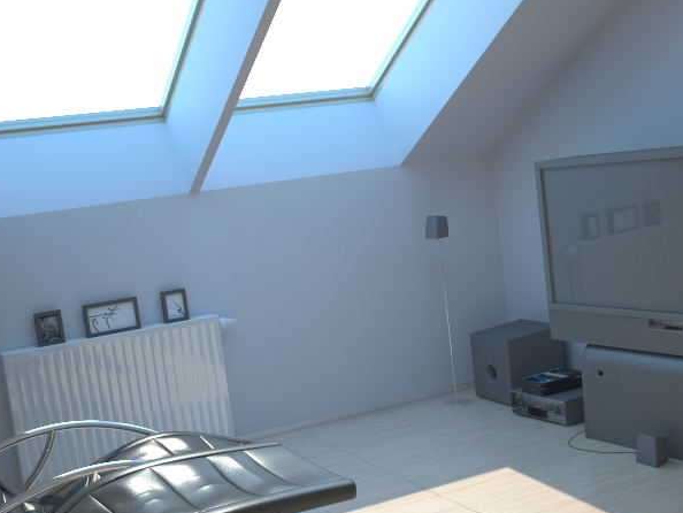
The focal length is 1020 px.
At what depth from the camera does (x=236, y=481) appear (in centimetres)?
303

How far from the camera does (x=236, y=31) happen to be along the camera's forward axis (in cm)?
478

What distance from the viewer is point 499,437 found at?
18.0ft

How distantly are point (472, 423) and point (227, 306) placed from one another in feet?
5.15

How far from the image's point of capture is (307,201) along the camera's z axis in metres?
6.14

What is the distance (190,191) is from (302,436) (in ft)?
5.17

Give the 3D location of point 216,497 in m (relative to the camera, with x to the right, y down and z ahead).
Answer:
(-0.35, 0.67, 2.83)

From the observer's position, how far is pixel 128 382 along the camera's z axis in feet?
18.3

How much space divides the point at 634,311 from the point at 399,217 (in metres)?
1.88

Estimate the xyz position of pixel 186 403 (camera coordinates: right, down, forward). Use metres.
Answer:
(-0.87, 0.83, 5.72)

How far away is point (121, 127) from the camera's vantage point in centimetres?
589

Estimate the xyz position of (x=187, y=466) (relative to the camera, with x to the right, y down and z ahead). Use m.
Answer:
(-0.48, 0.65, 3.14)

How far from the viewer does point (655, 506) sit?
167 inches

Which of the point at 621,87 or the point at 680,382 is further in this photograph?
the point at 621,87

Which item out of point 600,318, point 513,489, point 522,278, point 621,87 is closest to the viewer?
point 513,489

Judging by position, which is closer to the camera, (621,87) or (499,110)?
(621,87)

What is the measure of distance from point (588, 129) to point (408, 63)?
1.13 metres

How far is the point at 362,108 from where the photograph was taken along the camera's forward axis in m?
6.54

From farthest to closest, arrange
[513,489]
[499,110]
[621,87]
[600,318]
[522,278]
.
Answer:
[522,278] → [499,110] → [621,87] → [600,318] → [513,489]

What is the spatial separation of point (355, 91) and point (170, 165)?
1382 millimetres

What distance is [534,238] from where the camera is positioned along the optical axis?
253 inches

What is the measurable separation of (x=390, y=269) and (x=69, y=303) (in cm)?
200

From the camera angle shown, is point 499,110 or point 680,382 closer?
point 680,382
